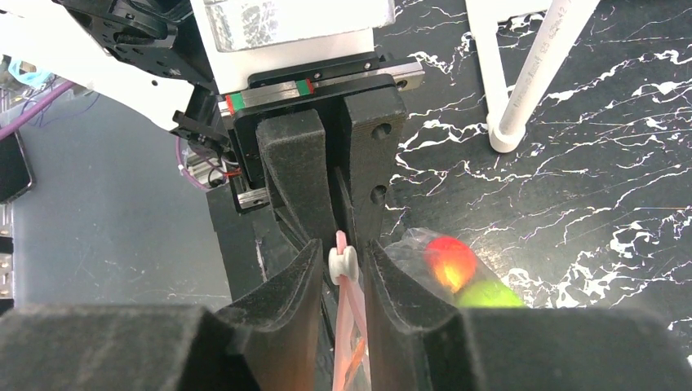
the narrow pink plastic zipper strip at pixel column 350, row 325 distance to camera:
16 centimeters
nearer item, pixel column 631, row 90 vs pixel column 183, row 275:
pixel column 631, row 90
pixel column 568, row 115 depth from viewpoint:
43 centimeters
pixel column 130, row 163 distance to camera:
58 centimeters
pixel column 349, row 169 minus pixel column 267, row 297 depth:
6 centimeters
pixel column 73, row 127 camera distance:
64 centimeters
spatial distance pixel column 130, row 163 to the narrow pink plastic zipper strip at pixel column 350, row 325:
57 centimeters
